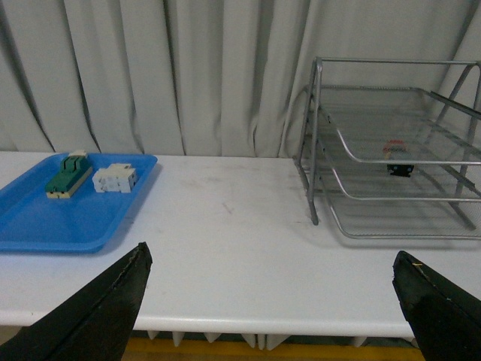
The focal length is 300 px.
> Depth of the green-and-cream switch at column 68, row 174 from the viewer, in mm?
613 mm.
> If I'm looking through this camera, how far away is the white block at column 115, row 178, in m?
0.591 m.
